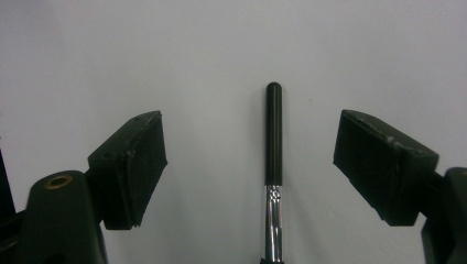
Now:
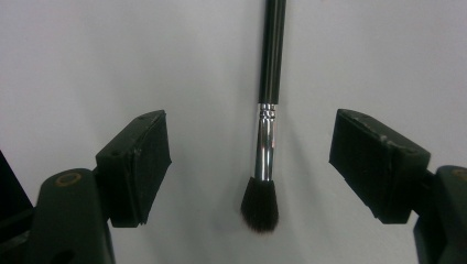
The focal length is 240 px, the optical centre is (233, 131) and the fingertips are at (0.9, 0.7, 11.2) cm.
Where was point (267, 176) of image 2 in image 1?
[277, 257]
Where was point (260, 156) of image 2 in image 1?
[269, 236]
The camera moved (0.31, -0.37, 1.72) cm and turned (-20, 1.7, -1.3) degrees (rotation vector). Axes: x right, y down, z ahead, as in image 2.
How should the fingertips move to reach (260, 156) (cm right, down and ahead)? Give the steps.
Same point in image 1: (269, 236)
Lens distortion: small
Corrected for the turn = (269, 236) rotated by (20, -1.7, 1.3) degrees = (258, 147)
Shift in y = 147 - 156 = -9 px, too small to triangulate
Estimated depth ≈ 14.5 cm
Right of the camera = (x - centre x) * depth / focal length = (260 - 233) * 14.5 / 240 = 1.6 cm
Down from the camera = (y - centre y) * depth / focal length = (156 - 131) * 14.5 / 240 = 1.5 cm
Offset = (right, down, depth) - fingertips = (1.6, 1.5, 14.5) - (0.9, 0.7, 11.2) = (0.7, 0.8, 3.3) cm
Would the fingertips close on that exact spot? no
